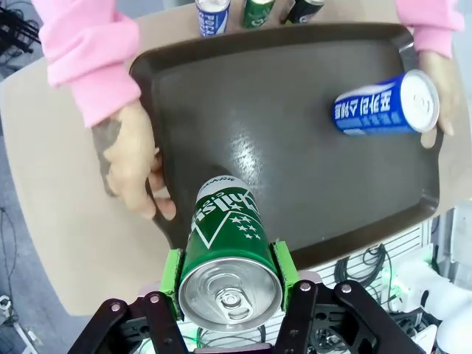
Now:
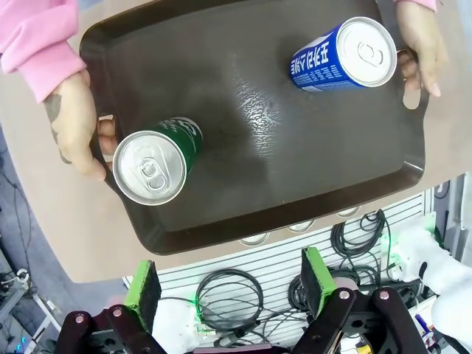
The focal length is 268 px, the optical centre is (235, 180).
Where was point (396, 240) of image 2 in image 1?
[396, 273]
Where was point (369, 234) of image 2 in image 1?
[371, 267]
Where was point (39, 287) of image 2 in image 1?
[20, 316]
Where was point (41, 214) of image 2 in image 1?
[40, 238]
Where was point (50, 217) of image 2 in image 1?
[49, 243]
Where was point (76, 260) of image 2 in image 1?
[74, 291]
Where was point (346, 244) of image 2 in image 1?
[349, 278]
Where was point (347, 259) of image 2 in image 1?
hidden
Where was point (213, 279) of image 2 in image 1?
hidden
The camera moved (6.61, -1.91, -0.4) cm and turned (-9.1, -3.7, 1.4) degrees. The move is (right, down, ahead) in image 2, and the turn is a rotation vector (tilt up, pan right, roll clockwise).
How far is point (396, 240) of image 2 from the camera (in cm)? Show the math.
Same point in image 1: (396, 273)
Lens distortion: too large to triangulate
Depth: about 73.3 cm
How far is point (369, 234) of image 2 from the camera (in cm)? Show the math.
Same point in image 1: (371, 267)
Lens distortion: too large to triangulate
Depth: about 73.8 cm
